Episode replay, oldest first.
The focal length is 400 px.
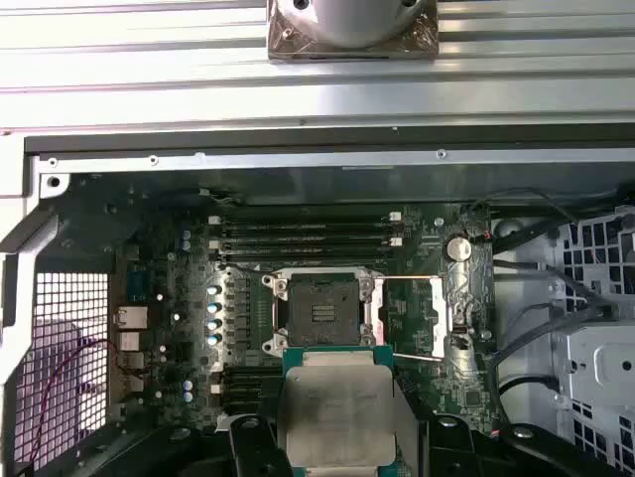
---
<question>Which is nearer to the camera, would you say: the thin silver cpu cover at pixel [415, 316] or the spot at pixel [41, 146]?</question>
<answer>the spot at pixel [41, 146]</answer>
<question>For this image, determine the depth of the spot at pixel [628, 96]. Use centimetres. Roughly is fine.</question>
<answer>Around 35 cm.</answer>
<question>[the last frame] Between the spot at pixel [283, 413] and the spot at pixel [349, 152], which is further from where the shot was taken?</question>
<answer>The spot at pixel [349, 152] is further.</answer>
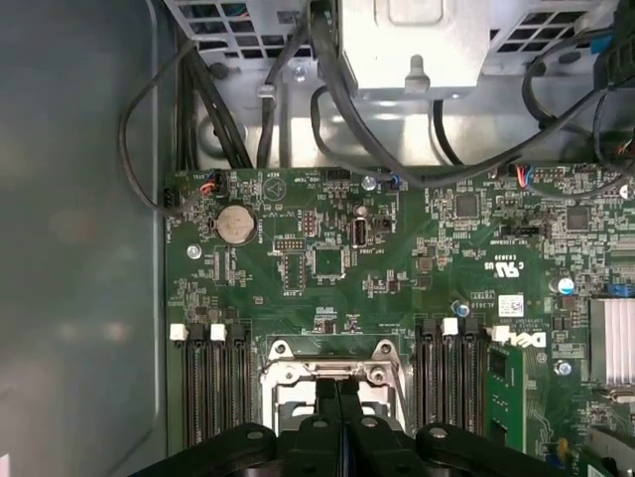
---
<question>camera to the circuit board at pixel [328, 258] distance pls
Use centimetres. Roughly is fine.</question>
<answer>Approximately 21 cm.</answer>
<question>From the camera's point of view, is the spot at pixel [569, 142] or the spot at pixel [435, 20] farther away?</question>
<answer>The spot at pixel [569, 142] sits farther back.</answer>
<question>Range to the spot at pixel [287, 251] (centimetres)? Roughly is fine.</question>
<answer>Close to 21 cm.</answer>
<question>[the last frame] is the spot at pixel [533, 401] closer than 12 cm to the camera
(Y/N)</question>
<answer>N.</answer>
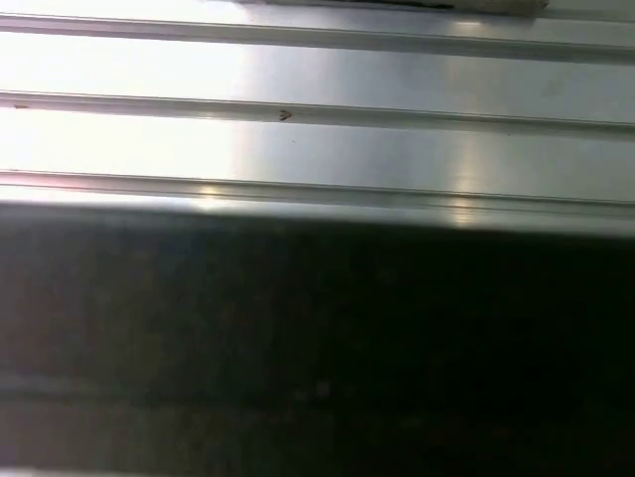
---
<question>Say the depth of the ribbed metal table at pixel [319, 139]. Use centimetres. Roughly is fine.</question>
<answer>Depth: 19 cm.</answer>
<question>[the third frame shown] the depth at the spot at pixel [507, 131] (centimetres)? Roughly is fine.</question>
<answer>It's about 19 cm away.</answer>
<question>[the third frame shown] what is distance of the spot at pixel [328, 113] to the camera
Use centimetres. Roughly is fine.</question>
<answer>Roughly 20 cm.</answer>
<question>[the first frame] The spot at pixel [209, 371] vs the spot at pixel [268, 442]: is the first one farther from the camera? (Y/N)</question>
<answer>Y.</answer>
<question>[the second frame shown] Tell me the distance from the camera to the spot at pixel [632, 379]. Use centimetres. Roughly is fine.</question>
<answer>20 cm, roughly.</answer>
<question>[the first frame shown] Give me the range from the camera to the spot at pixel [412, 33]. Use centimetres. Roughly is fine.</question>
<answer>Roughly 36 cm from the viewpoint.</answer>
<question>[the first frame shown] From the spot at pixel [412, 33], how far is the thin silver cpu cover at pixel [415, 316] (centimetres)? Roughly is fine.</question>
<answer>That's roughly 25 cm.</answer>
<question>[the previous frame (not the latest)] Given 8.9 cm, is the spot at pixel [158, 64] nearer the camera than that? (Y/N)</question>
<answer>N.</answer>
